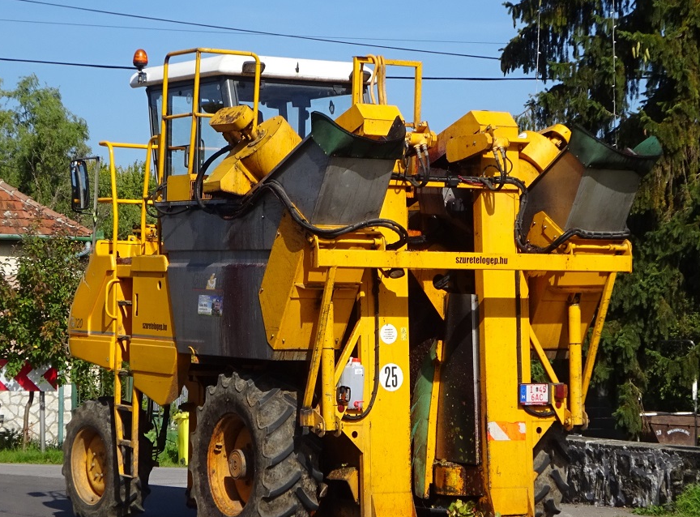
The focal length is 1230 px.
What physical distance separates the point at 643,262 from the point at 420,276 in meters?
7.83

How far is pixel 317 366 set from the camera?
8105mm

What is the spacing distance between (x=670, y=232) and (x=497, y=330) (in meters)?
7.57

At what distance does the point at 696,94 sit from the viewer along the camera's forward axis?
1588 centimetres

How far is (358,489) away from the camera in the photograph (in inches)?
327

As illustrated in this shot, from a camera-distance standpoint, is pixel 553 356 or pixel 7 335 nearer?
pixel 553 356

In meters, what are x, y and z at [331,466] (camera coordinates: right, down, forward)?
(-0.13, 1.47, 8.68)

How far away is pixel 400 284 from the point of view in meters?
8.53

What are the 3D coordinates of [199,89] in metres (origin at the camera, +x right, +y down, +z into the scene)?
(-1.22, -1.37, 10.03)

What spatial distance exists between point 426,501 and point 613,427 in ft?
28.7

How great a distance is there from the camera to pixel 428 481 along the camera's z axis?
870cm

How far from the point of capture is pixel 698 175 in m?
15.8

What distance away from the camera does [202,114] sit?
1000 cm

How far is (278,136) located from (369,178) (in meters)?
1.01

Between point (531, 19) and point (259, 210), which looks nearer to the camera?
point (259, 210)

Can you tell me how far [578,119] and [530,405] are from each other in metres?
8.97

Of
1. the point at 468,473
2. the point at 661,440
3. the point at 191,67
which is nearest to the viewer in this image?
the point at 468,473

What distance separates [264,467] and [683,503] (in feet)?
14.4

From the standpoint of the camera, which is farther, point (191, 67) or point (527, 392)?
point (191, 67)

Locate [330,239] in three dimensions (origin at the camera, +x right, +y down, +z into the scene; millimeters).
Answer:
(-129, -124, 8002)

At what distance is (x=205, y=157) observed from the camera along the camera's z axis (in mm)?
9956

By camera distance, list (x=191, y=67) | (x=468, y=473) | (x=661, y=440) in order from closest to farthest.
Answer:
(x=468, y=473) < (x=191, y=67) < (x=661, y=440)

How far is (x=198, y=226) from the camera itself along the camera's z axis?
9431mm
